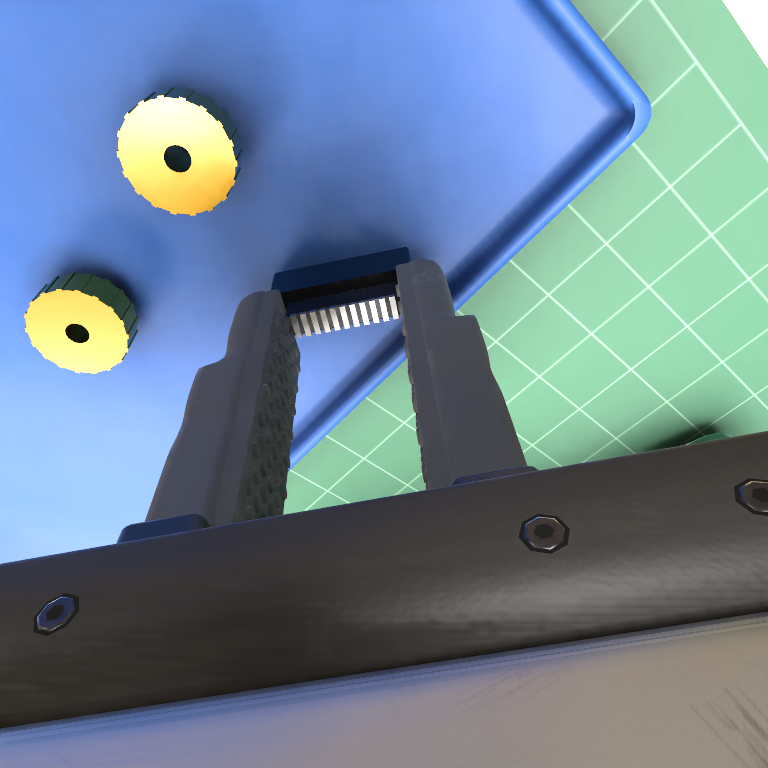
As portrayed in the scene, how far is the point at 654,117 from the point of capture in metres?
0.145

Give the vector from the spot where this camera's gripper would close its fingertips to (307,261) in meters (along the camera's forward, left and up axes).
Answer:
(0.007, 0.010, 0.014)

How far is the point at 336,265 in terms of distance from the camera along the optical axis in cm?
15.6

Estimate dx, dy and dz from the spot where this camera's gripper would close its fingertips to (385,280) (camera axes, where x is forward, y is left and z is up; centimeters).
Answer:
(-0.2, -1.0, 0.7)

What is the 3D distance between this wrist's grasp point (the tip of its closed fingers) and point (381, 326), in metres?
0.021

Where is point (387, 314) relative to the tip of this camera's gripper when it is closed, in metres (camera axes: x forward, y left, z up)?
(-0.005, -0.010, -0.001)

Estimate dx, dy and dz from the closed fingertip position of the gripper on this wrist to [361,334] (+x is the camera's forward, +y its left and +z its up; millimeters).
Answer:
(21, -3, -4)

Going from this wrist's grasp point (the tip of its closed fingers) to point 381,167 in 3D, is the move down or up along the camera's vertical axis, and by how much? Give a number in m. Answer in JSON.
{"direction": "up", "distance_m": 0.033}

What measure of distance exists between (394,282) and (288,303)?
0.088ft

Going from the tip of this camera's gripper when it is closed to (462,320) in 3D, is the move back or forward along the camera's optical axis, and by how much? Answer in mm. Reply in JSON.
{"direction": "back", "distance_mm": 34}

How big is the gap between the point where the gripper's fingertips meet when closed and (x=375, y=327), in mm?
21

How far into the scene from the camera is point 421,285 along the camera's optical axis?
0.132 meters

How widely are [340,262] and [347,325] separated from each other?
20mm

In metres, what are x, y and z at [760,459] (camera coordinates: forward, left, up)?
(0.062, -0.038, -0.008)

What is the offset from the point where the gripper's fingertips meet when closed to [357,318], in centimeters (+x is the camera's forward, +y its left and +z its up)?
(-0.5, -0.3, -0.2)

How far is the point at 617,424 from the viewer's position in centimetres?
20.2

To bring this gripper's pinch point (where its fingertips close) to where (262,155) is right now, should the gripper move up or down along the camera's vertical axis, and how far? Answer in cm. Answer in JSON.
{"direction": "up", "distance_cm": 3.5}

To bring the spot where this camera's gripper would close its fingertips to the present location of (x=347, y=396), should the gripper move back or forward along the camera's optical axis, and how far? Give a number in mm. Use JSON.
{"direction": "forward", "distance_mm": 26}

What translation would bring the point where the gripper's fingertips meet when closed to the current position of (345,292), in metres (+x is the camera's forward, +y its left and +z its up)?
(-0.001, 0.000, 0.005)

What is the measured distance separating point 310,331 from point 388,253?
2.9 cm
